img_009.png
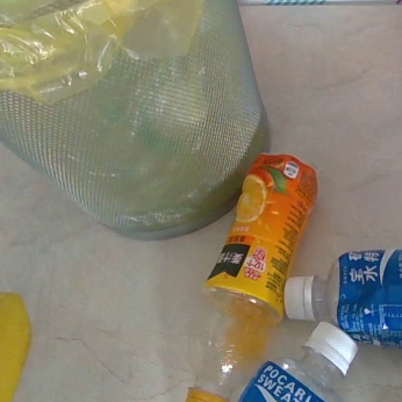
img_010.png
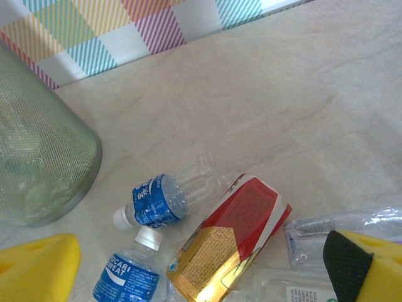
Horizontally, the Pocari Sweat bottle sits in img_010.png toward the left.
